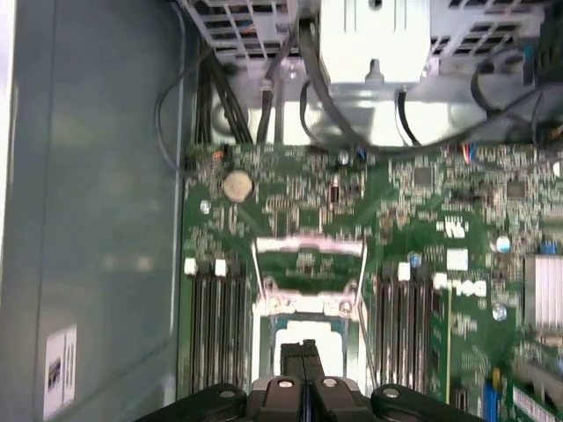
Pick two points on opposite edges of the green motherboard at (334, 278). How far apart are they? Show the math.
Real size ≈ 23.0 cm
Opposite edges: (183, 275), (553, 284)
Size in pixels = √((553 - 183)² + (284 - 275)²) = 370 px
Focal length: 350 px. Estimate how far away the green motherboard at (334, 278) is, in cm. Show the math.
Distance = focal length · real size / size in pixels = 350 · 23.0 / 370 = 21.8 cm
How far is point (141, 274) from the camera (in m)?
0.195
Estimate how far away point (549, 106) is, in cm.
21.7
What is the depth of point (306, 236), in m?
0.235
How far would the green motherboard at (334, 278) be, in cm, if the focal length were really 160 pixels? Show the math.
Distance = focal length · real size / size in pixels = 160 · 23.0 / 370 = 9.9 cm
